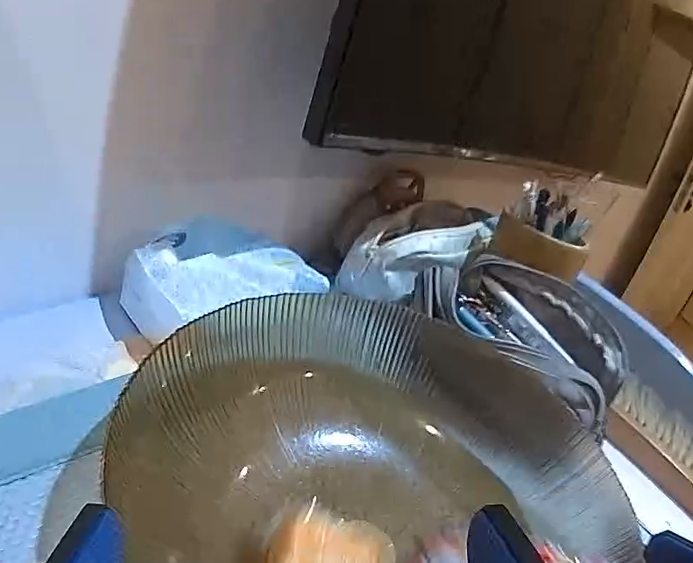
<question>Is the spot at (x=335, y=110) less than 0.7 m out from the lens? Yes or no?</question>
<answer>yes</answer>
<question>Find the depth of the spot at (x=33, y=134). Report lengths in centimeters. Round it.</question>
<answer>approx. 29 cm</answer>
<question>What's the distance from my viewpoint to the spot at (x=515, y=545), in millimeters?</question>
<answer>approx. 90 mm</answer>
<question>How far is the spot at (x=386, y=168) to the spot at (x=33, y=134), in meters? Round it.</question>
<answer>approx. 0.35 m</answer>
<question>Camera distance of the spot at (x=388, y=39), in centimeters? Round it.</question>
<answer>approx. 32 cm</answer>
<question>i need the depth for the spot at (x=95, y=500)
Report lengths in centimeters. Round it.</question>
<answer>approx. 23 cm</answer>
